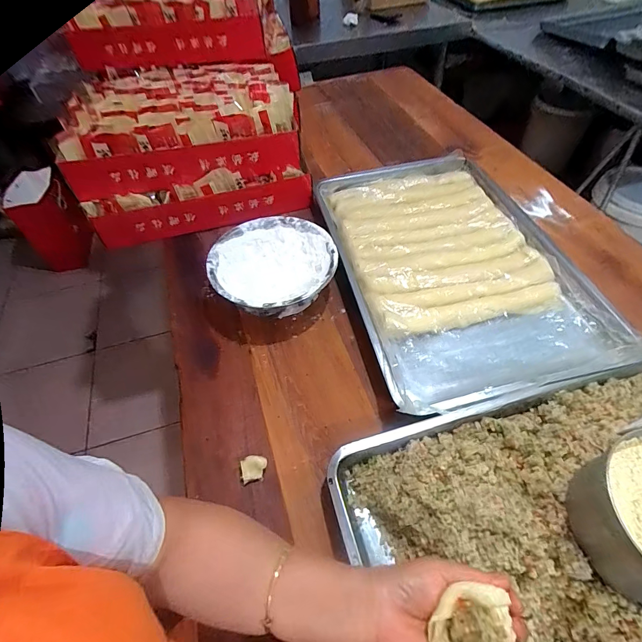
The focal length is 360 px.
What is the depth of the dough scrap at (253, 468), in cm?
48.5
